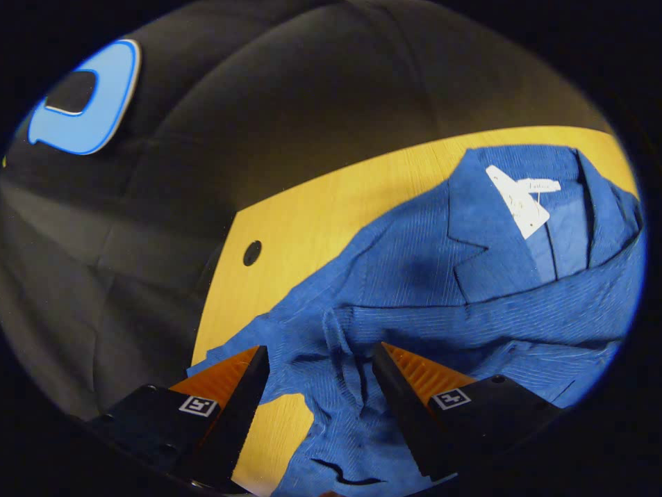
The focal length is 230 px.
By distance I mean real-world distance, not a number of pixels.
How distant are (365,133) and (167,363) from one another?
922mm

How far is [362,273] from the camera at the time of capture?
0.220 m

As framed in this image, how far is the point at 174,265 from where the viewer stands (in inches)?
23.14

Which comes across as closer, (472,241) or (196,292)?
(472,241)

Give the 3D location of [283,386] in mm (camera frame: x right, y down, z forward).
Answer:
(-50, 180, 206)

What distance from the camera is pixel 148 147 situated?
0.227m

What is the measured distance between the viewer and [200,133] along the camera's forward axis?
0.236 meters

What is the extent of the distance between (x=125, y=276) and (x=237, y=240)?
0.526m

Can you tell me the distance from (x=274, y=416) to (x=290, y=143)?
414 mm

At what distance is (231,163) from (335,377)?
37.0 cm

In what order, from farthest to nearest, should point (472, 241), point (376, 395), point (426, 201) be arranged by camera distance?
point (426, 201)
point (472, 241)
point (376, 395)

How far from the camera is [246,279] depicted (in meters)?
0.353

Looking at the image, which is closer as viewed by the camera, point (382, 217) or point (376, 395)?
point (376, 395)

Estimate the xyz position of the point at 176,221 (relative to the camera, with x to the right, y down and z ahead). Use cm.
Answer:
(-36.8, -7.8, 43.9)

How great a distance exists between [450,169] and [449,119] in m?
0.084

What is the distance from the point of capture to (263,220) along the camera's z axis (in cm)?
41.3

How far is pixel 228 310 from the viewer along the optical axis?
1.122 ft

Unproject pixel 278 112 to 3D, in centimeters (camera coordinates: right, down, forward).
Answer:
(-6.0, -19.4, 22.5)

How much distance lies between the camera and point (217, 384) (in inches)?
3.00

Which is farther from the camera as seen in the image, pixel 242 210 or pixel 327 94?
pixel 242 210

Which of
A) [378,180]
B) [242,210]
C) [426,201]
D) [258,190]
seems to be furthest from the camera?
[242,210]

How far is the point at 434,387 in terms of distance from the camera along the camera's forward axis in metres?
0.075

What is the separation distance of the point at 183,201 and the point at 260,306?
30.8cm
